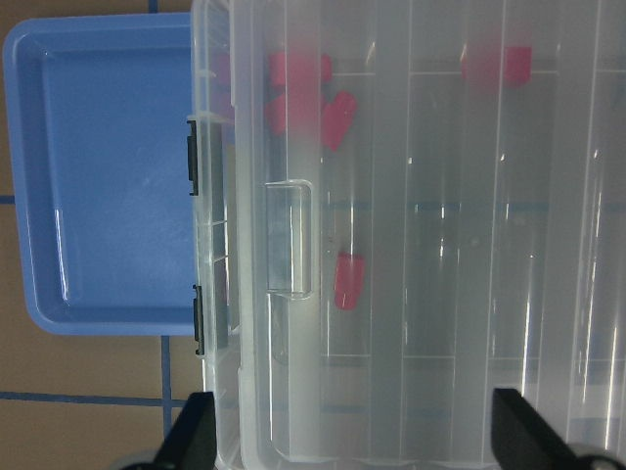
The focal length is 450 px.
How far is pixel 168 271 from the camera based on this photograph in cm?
49.9

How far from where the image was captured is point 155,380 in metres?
0.520

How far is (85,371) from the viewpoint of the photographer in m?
0.523

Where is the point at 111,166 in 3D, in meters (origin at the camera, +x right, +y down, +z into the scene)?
(-0.219, -0.075, 0.487)

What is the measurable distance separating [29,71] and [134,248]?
20.7 centimetres

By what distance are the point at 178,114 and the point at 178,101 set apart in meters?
0.013

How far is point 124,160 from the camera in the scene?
485 millimetres

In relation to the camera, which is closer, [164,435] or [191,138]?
[191,138]

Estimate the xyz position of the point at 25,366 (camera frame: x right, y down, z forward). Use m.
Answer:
(-0.338, 0.151, 0.527)

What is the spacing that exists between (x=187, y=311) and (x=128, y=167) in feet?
0.549

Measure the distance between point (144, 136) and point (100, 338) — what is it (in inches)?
9.17

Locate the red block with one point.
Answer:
(349, 281)

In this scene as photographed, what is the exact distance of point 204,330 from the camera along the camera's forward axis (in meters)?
0.325

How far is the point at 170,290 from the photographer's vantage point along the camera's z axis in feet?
1.646

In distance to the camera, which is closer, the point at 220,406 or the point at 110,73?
the point at 220,406

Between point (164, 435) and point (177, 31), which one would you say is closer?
point (177, 31)

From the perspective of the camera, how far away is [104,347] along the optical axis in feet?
1.696

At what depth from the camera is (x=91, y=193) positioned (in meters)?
0.491
